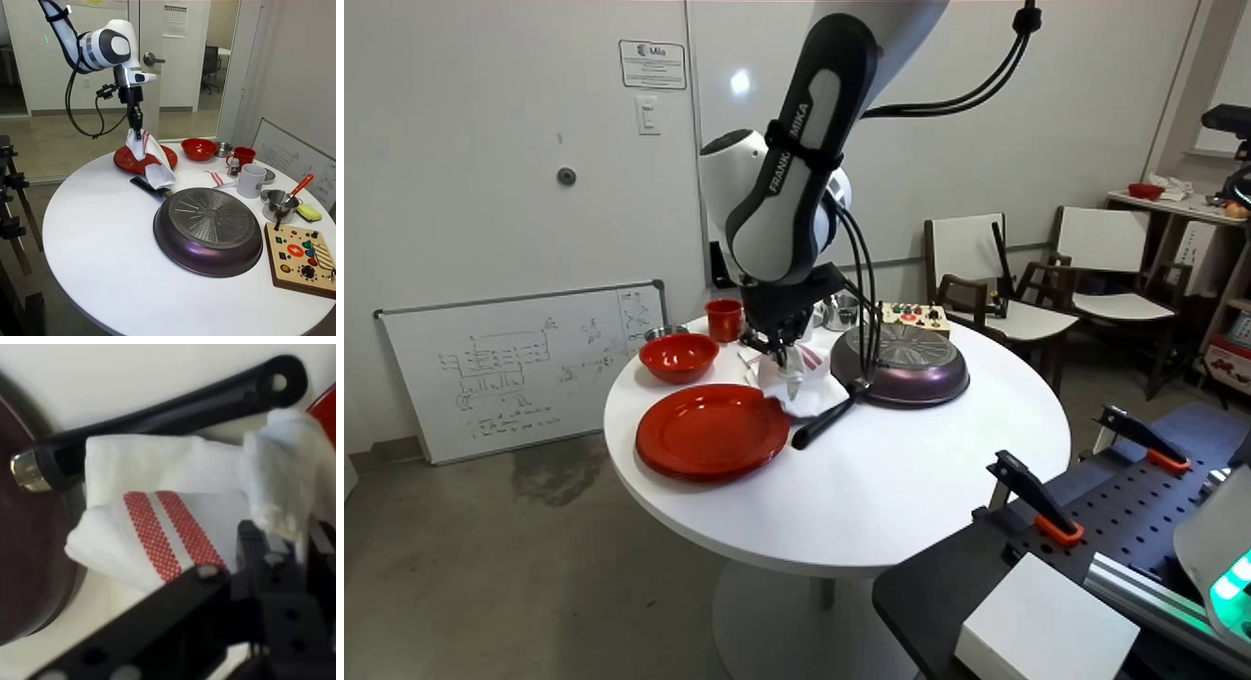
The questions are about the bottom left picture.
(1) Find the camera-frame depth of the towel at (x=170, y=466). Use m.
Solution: 0.317 m.
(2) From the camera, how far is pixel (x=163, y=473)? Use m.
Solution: 0.319 m.
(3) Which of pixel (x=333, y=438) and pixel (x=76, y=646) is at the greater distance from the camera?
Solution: Pixel (x=333, y=438).
